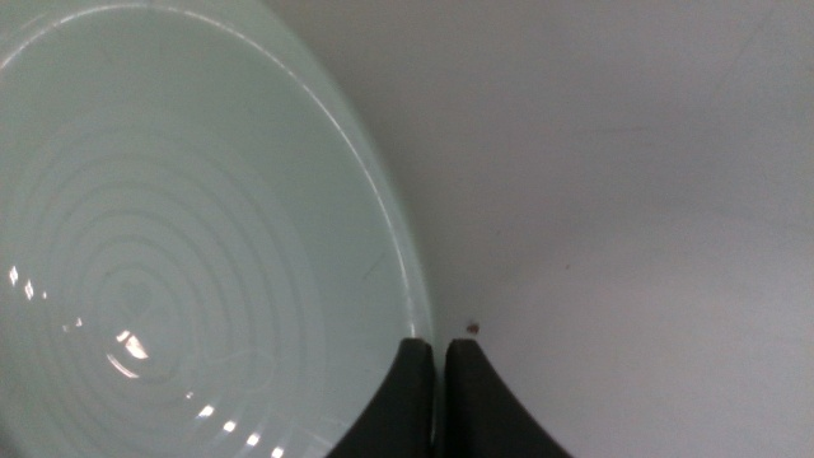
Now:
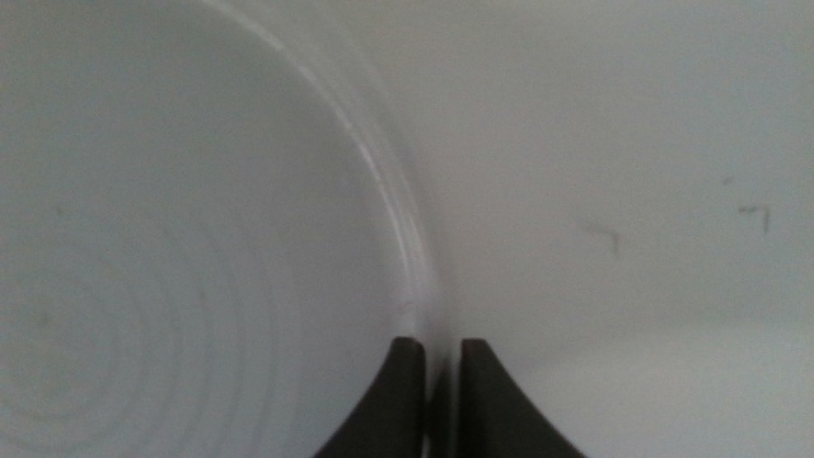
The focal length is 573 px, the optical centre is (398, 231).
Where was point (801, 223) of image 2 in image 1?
out of view
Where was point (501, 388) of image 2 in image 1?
on the gripper
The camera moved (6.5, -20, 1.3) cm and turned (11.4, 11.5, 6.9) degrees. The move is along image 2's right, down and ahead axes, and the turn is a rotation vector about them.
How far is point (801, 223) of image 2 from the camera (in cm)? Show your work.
In image 1: out of view, so can't triangulate
Depth by eye ~ 12.8 cm
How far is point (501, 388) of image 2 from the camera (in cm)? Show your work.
In image 1: it moves with the camera, so can't triangulate
Depth by eye ~ 9.5 cm
